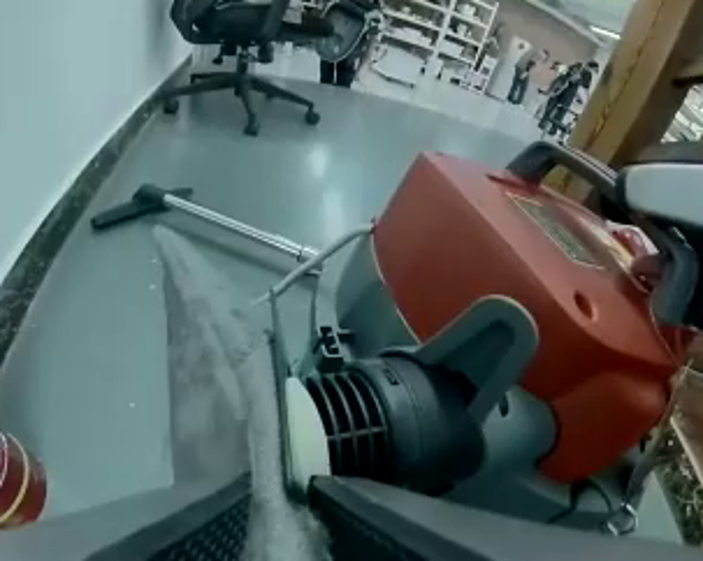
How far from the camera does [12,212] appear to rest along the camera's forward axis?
0.409 meters

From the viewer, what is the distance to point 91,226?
0.653 meters

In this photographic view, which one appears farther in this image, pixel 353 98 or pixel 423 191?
pixel 353 98

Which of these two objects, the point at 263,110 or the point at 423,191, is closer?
the point at 423,191

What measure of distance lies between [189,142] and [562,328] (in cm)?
127.2

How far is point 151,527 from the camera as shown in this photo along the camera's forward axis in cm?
5.5

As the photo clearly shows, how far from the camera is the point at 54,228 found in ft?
1.780

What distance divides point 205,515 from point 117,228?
802 millimetres

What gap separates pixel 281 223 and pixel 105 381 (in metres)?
0.581

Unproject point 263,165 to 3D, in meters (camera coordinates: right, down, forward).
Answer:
(-0.282, -0.386, 1.111)

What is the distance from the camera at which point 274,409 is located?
10.6 centimetres

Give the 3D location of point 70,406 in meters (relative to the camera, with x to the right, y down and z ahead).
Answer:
(-0.402, 0.181, 0.384)

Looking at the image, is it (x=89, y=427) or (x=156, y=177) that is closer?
(x=89, y=427)

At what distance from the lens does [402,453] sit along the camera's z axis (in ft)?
0.381

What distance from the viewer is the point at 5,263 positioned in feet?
1.298

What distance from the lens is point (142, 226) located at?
70.4 centimetres

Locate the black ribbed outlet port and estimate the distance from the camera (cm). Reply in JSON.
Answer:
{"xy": [400, 418], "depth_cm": 12.0}

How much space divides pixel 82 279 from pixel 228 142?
81.5cm
